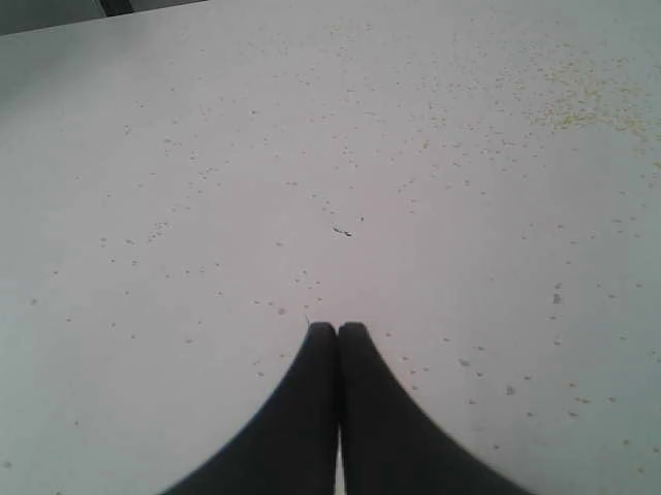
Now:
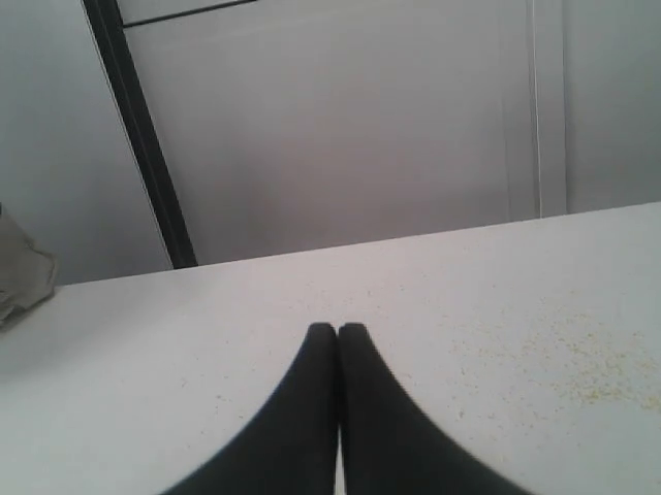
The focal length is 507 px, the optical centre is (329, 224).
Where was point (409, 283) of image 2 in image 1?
[377, 21]
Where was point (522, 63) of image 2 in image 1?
out of view
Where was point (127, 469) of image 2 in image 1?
[75, 208]
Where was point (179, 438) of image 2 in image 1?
[127, 179]
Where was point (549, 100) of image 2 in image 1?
out of view
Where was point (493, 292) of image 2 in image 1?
[470, 26]
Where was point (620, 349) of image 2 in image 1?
[601, 75]
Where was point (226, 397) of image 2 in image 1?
[176, 141]
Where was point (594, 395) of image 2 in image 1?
[567, 121]
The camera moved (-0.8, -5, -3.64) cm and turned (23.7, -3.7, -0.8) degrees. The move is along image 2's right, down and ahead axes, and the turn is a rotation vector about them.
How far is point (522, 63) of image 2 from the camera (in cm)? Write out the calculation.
Same point in image 1: out of view, so can't triangulate
Depth ≈ 102.4 cm
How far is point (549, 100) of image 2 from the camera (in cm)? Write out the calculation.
Same point in image 1: out of view, so can't triangulate
Depth ≈ 104.8 cm
